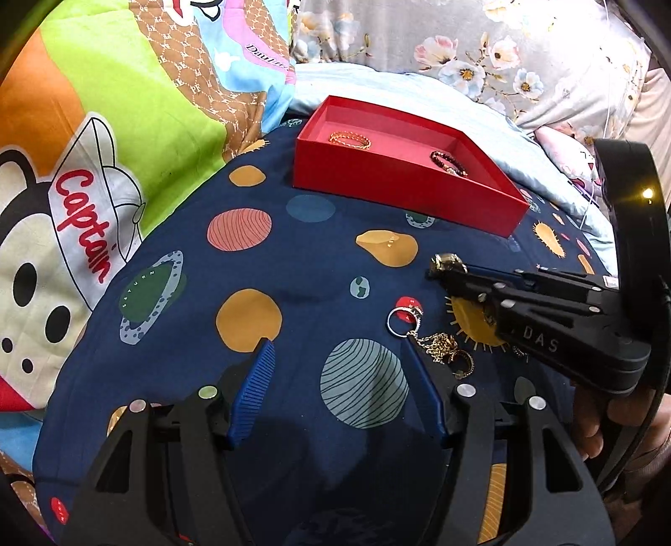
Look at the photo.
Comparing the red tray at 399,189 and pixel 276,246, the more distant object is the red tray at 399,189.
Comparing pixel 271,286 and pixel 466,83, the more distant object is pixel 466,83.
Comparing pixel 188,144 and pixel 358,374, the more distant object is pixel 188,144.
